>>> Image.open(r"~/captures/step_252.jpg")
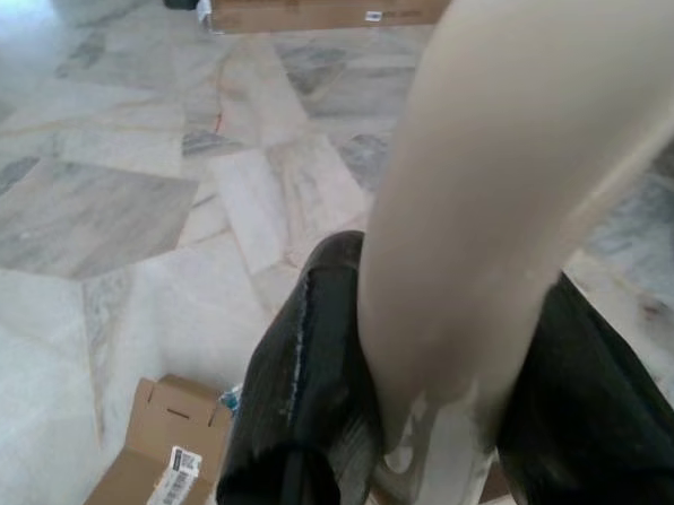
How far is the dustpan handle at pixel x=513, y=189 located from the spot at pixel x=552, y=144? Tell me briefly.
I get 1.0 cm.
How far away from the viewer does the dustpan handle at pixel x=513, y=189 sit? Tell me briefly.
Roughly 7.9 cm.
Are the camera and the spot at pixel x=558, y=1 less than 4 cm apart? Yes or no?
No
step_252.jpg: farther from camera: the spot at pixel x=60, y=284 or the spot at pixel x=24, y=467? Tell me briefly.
The spot at pixel x=60, y=284 is more distant.
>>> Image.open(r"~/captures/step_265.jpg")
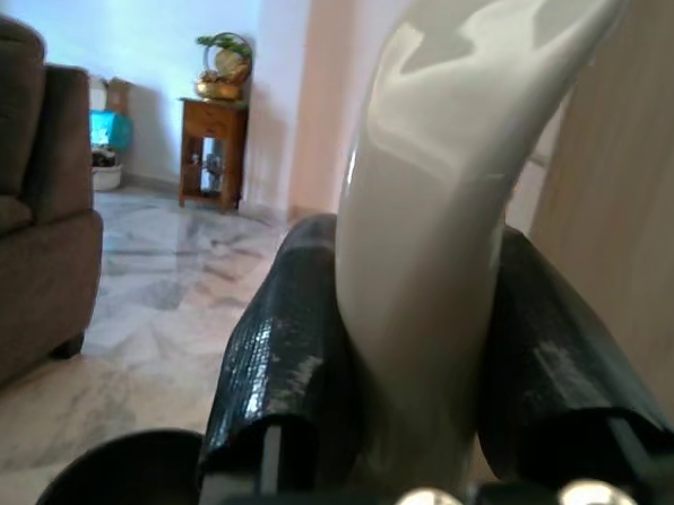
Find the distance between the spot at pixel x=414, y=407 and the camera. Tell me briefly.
Looks like 6.3 cm.
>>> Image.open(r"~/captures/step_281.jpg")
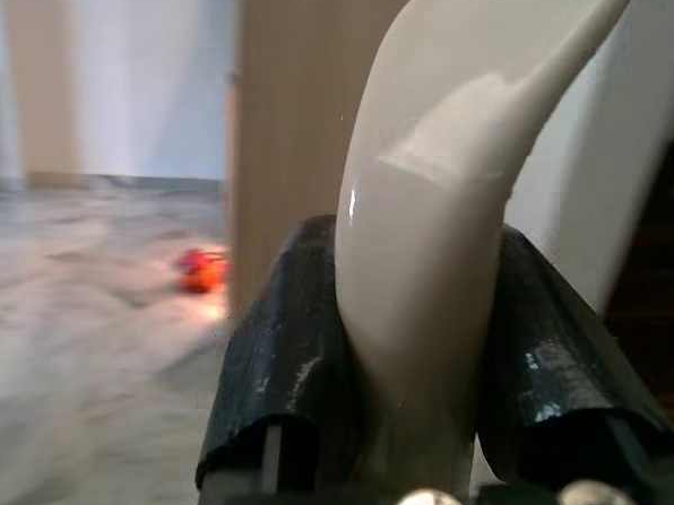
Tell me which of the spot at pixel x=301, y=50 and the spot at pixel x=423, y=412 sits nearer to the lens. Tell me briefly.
Should be the spot at pixel x=423, y=412.
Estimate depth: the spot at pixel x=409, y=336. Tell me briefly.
Roughly 5.7 cm from the viewpoint.
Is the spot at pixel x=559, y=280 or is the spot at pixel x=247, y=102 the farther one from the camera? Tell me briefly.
It would be the spot at pixel x=247, y=102.
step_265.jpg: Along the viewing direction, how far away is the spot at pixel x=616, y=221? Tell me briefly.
Around 85.8 cm.
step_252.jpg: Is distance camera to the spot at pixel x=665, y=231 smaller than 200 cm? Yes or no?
Yes
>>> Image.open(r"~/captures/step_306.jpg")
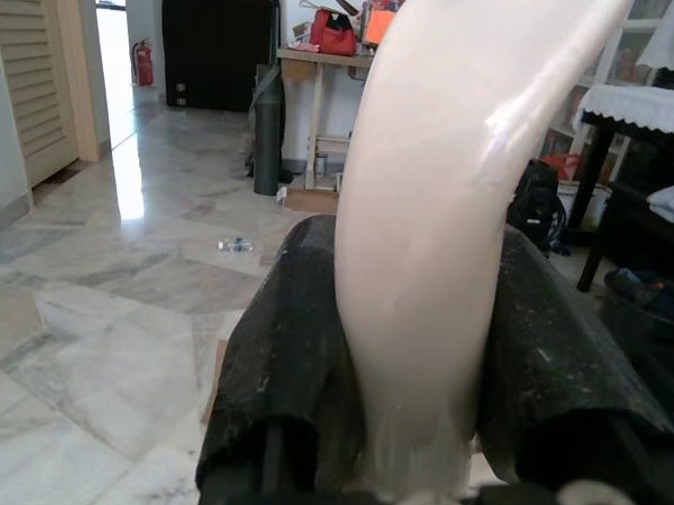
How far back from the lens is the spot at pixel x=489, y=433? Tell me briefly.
I'd say 6.1 cm.
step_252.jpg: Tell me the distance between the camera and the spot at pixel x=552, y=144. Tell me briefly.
7.3 cm from the camera.
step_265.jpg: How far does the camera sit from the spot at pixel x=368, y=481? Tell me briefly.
Roughly 7.0 cm from the viewpoint.
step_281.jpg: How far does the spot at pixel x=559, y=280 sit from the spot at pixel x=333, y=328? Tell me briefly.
The distance is about 3.3 cm.
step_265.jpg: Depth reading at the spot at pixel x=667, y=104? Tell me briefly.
79.0 cm, roughly.
